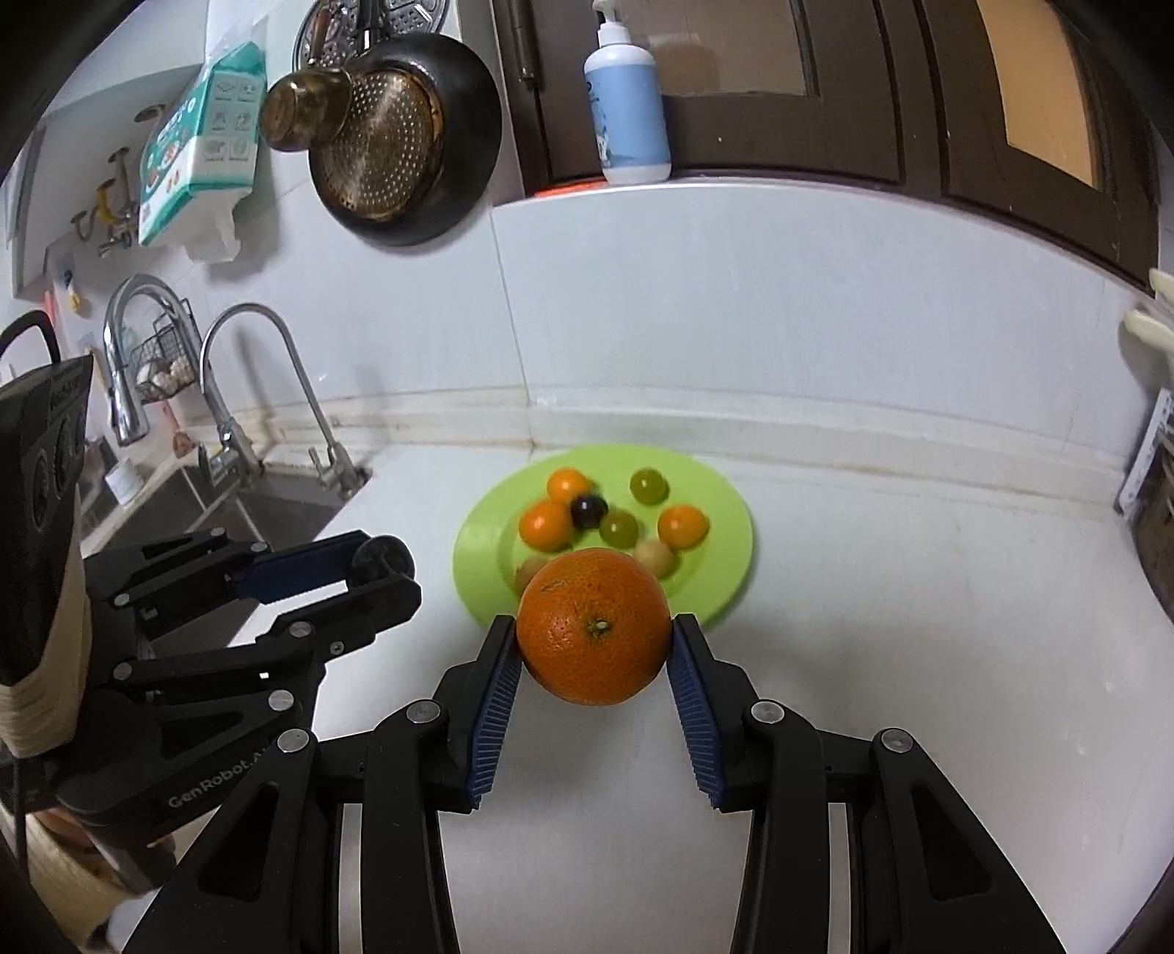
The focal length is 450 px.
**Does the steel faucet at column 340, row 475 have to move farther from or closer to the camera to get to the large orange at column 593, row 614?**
Closer

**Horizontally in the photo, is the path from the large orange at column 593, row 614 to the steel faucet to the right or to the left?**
Left

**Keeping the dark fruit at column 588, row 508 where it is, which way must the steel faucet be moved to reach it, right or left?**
Right

